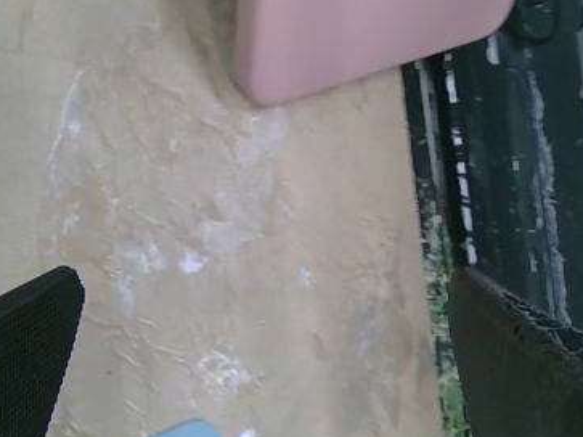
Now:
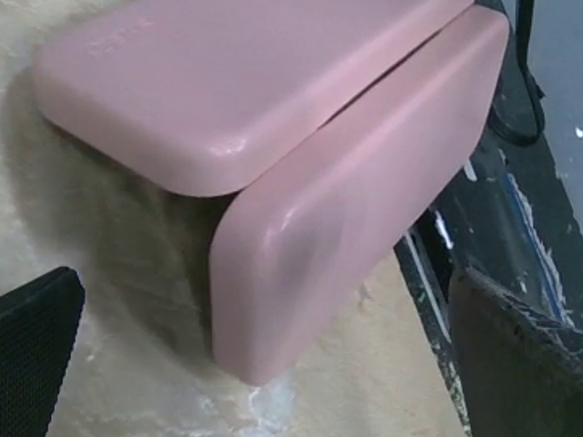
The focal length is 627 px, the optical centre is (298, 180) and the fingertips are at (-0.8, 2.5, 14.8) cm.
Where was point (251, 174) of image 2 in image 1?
out of view
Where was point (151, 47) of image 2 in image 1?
out of view
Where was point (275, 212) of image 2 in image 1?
out of view
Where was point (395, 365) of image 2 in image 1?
[374, 160]
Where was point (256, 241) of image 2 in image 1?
out of view
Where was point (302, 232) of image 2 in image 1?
out of view
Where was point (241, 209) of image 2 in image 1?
out of view
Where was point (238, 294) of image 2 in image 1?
[250, 11]
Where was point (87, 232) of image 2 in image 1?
out of view
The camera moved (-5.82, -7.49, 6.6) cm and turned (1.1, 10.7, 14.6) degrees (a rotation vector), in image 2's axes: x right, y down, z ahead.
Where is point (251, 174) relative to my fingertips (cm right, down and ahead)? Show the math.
In image 1: out of view, so can't triangulate
Depth ~ 14.6 cm
Right of the camera = (x - centre x) * depth / focal length = (251 - 298) * 14.6 / 627 = -1.1 cm
Down from the camera = (y - centre y) * depth / focal length = (174 - 180) * 14.6 / 627 = -0.1 cm
From the fingertips = (right, down, depth) - fingertips = (-1.1, -0.1, 14.6) - (-0.8, 2.5, 14.8) = (-0.3, -2.6, -0.2) cm
Between the fingers? no
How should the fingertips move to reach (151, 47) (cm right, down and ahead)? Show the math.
In image 1: out of view, so can't triangulate
Depth ~ 16.2 cm
Right of the camera = (x - centre x) * depth / focal length = (151 - 298) * 16.2 / 627 = -3.8 cm
Down from the camera = (y - centre y) * depth / focal length = (47 - 180) * 16.2 / 627 = -3.4 cm
From the fingertips = (right, down, depth) - fingertips = (-3.8, -3.4, 16.2) - (-0.8, 2.5, 14.8) = (-3.0, -5.9, 1.4) cm
Between the fingers? no
